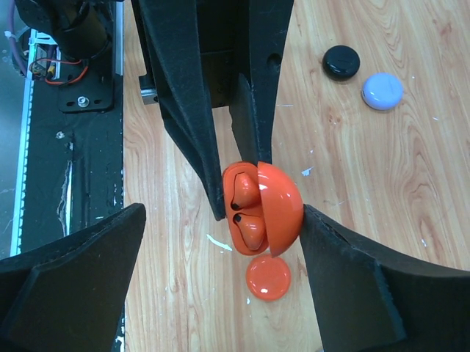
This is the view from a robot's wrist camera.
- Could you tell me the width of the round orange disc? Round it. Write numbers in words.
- Five centimetres.
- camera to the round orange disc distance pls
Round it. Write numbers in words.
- Thirty-one centimetres.
